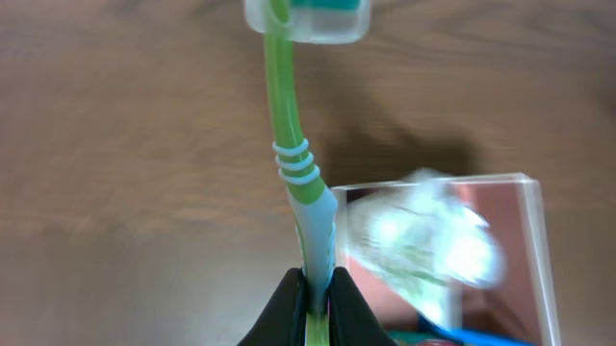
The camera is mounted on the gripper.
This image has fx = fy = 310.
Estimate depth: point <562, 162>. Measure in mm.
Roughly 408 mm.
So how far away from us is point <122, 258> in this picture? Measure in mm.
Close to 329 mm.
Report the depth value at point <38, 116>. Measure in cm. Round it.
34 cm or so.
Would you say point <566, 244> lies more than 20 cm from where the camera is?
Yes
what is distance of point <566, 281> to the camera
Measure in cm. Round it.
It's about 39 cm away.
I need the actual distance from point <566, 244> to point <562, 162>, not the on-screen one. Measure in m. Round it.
roughly 0.11 m
